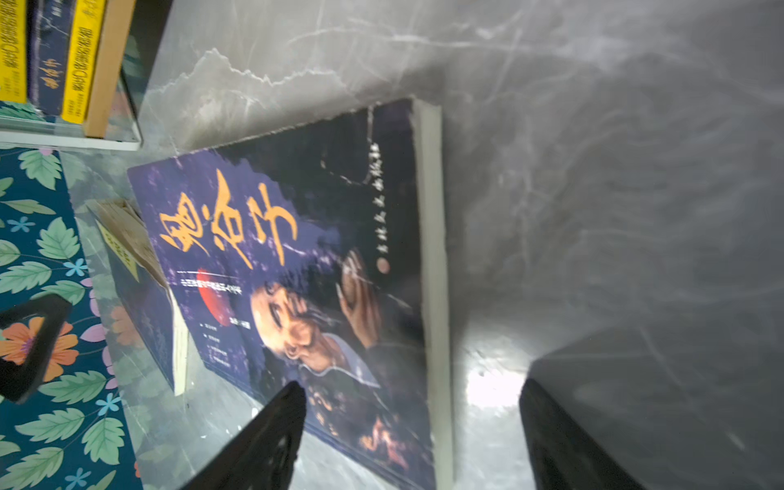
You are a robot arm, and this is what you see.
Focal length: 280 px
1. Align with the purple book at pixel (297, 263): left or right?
Left.
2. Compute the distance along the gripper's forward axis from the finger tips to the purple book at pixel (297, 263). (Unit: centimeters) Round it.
The purple book at pixel (297, 263): 4 cm.
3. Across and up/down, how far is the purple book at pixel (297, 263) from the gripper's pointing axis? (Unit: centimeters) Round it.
Move 5 cm left and 2 cm up.
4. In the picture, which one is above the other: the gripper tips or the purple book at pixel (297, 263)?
The purple book at pixel (297, 263) appears above the gripper tips in the picture.
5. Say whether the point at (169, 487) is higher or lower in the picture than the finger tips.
In the picture, the point at (169, 487) appears lower than the finger tips.
